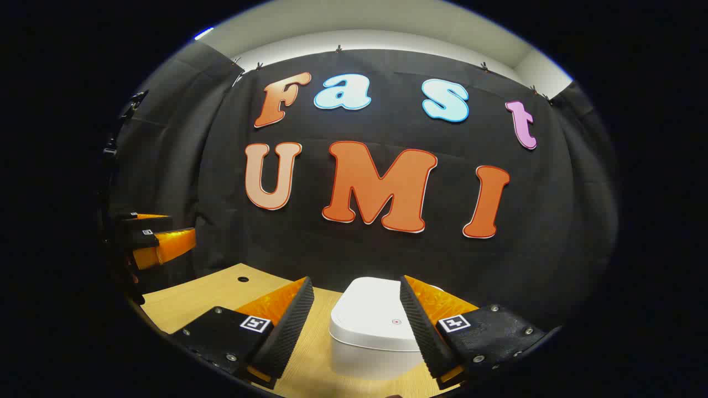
Calculate the distance from the surface at (x=464, y=231) to the surface at (x=412, y=189). Tell me briefly.
Straight line: 25.6 centimeters.
farther from camera: the surface at (x=481, y=115) or the surface at (x=234, y=120)? Tell me briefly.
Farther: the surface at (x=234, y=120)
I'd like the distance from the camera to the surface at (x=490, y=246). Tell me briefly.
Roughly 51.3 centimeters from the viewpoint.
How far away does the surface at (x=370, y=158) sit from the point where this was shot? Tell me briefly.
Close to 53.4 centimeters.
From the camera's point of view, is the surface at (x=324, y=199) more than 90 centimeters away? (yes/no)
no
